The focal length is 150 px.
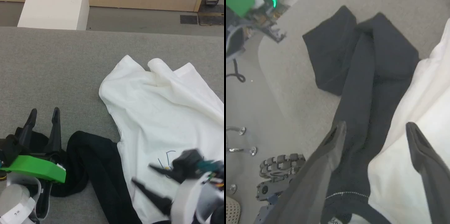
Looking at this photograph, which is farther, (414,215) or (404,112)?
(404,112)

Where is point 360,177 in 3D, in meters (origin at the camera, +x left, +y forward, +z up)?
(-0.025, 0.167, -0.071)

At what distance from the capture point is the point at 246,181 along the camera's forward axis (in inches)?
35.96

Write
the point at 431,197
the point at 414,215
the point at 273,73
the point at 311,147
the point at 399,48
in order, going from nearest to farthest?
1. the point at 431,197
2. the point at 414,215
3. the point at 399,48
4. the point at 311,147
5. the point at 273,73

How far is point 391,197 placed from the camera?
13.8 cm

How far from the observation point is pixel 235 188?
0.94 m

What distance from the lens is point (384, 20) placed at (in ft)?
0.65

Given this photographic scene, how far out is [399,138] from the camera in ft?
0.48

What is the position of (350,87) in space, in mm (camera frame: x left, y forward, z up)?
(-16, 198, 32)

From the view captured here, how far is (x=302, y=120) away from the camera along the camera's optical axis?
24.7 centimetres

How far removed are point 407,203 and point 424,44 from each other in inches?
6.92

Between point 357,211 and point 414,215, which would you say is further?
point 357,211

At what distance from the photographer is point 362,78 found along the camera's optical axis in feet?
0.64

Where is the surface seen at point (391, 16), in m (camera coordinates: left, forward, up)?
(-0.079, 0.217, 0.143)

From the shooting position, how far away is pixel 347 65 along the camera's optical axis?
22.3cm

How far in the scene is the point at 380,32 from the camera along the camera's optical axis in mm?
194

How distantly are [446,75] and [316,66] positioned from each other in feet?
0.63

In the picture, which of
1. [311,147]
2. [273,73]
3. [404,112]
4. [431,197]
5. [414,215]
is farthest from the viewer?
[273,73]

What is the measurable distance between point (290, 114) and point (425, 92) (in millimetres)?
207

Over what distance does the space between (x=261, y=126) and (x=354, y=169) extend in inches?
37.87

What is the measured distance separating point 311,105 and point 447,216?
0.22 meters

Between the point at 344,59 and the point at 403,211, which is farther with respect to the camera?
the point at 344,59

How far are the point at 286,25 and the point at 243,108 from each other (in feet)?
3.19
